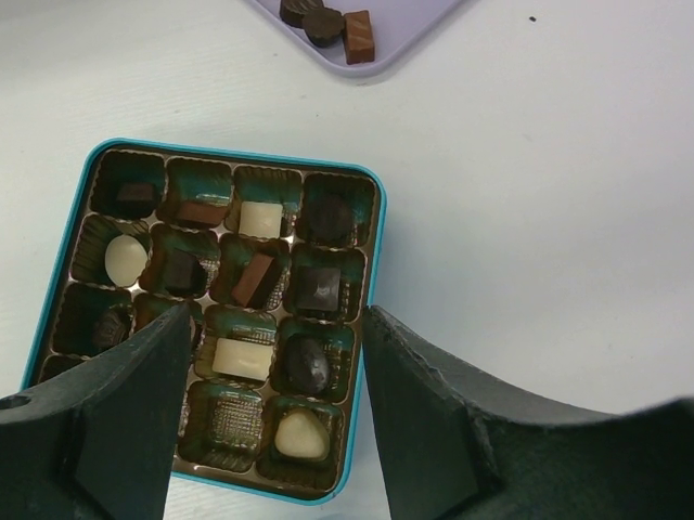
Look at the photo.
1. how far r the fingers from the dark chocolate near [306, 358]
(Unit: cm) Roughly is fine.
13 cm
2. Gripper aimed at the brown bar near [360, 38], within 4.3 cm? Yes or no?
no
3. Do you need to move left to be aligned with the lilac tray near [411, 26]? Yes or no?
no
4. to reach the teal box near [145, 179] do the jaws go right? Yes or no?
no
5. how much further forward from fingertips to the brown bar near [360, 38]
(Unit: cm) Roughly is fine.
25 cm
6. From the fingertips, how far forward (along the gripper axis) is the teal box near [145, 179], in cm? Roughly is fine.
15 cm
